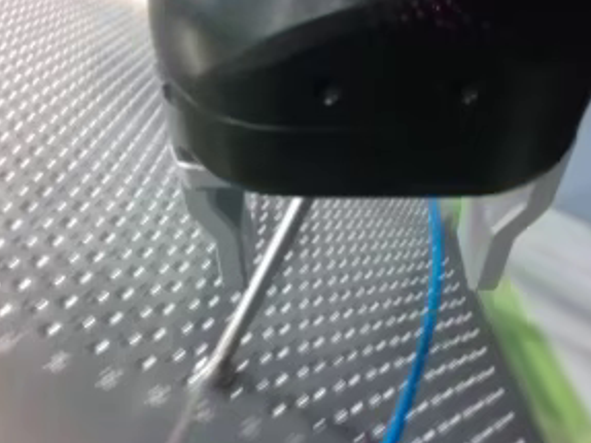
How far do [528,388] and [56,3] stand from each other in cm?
56.6

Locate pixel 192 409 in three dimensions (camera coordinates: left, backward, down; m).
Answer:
(0.041, -0.250, 0.075)

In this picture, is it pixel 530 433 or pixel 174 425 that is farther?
pixel 530 433

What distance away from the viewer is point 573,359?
0.458 meters

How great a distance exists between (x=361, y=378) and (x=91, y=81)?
0.329 meters

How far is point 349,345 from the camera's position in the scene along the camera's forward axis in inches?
13.35

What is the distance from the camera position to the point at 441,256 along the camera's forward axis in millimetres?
504

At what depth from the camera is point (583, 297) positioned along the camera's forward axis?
622 millimetres

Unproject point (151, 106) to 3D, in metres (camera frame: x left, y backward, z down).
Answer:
(0.117, -0.515, -0.093)

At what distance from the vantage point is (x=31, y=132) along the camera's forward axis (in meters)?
0.387

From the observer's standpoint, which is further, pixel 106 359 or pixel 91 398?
pixel 106 359

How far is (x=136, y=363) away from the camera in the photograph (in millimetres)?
258

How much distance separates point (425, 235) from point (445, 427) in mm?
248

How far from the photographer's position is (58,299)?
271 mm

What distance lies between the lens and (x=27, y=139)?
1.257 feet

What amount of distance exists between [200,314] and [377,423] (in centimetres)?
10.0

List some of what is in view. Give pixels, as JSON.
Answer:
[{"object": "thin upright post", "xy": [254, 289]}, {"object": "blue cable", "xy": [423, 345]}]

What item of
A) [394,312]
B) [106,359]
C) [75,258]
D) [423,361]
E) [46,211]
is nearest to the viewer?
[106,359]
